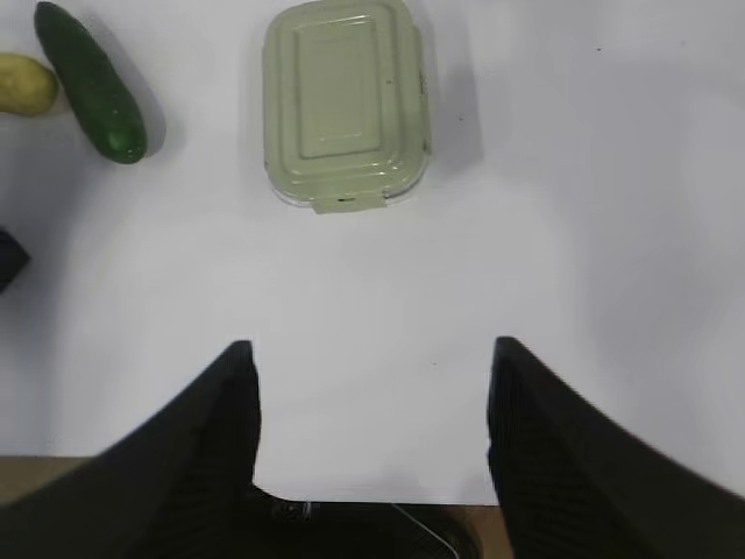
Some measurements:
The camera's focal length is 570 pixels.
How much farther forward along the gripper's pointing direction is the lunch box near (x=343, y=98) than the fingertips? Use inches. 10.5 inches.
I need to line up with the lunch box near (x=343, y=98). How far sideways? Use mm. Left 11 millimetres.
